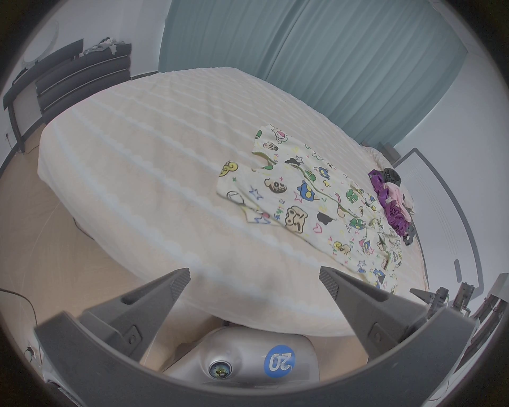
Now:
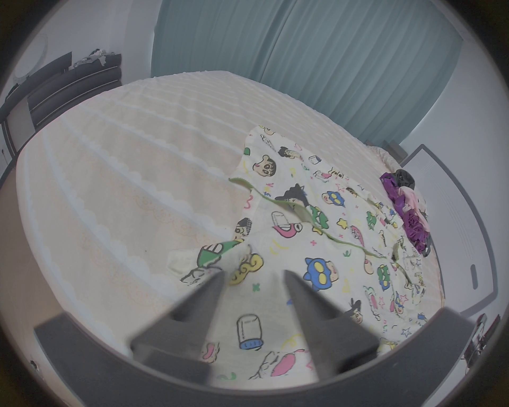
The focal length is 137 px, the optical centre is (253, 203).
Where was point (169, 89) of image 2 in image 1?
[192, 85]
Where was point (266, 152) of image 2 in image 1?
[275, 144]
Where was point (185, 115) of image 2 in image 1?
[214, 112]
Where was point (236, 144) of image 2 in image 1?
[254, 137]
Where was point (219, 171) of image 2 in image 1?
[246, 154]
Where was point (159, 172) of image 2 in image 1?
[207, 151]
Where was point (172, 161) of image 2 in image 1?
[214, 144]
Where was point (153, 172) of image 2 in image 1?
[203, 150]
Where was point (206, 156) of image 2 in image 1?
[236, 144]
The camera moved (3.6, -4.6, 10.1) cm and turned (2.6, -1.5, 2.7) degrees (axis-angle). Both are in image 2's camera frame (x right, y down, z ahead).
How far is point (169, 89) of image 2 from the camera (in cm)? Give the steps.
Same point in image 1: (192, 85)
Lens distortion: too large to triangulate
Estimated depth ≈ 33.5 cm
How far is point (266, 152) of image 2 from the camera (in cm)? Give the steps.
Same point in image 1: (275, 144)
Lens distortion: small
Without the rotation = (275, 144) rotated by (-2.6, 1.5, -2.7) degrees = (276, 150)
Shift in x = 276 - 266 = 10 px
Pixels from centre = 276 - 253 = 23 px
Depth = (focal length · move right - pixels from centre · move ahead) / shift = (137 · 3.6 - 23 · 10.1) / 10 = (493.2 - 232.3) / 10 = 260.9 / 10 = 26.1 cm
